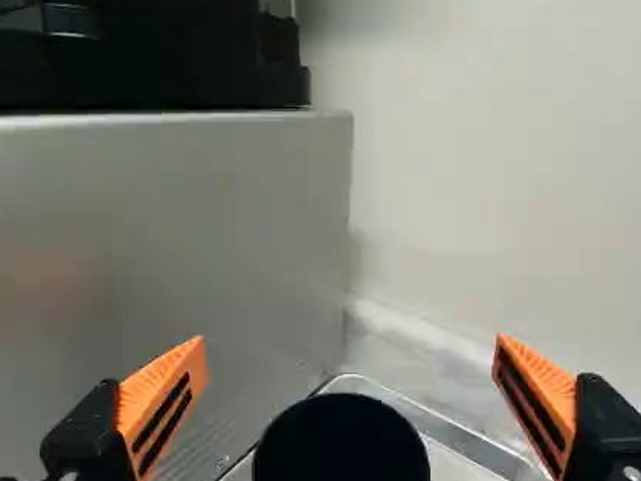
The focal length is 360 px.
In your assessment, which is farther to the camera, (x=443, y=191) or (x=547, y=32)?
(x=443, y=191)

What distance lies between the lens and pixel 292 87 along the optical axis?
30.5cm

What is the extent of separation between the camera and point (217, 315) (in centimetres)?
26.3

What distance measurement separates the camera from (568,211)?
0.304 metres

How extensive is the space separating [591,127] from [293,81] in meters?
0.241

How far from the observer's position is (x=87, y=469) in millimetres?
104

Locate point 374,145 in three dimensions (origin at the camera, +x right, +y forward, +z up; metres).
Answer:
(0.060, 0.405, 0.103)

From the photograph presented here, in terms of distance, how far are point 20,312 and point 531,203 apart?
365 millimetres

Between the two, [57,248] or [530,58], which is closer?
[57,248]

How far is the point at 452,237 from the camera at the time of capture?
1.229ft

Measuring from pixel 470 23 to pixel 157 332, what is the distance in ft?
1.141

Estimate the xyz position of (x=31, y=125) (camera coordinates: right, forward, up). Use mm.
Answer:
(-120, 163, 47)

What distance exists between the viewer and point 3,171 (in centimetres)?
15.8

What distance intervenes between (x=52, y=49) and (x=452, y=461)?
44.2 cm

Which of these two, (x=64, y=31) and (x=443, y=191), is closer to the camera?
(x=64, y=31)

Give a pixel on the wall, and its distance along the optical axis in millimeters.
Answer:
(577, 110), 284 millimeters

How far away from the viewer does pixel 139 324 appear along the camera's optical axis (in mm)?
218

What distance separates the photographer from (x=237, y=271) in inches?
10.55
